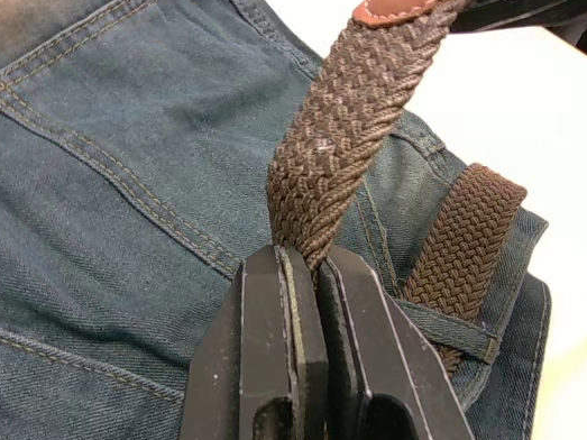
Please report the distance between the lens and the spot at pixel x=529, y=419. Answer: Close to 18.6 cm.
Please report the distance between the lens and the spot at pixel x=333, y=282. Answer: Close to 7.4 cm.
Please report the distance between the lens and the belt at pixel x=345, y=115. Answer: Close to 9.0 cm.
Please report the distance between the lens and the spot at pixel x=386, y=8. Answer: Close to 9.7 cm.
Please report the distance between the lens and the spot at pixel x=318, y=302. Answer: Close to 7.6 cm.
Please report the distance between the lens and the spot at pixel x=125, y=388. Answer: Close to 14.8 cm.
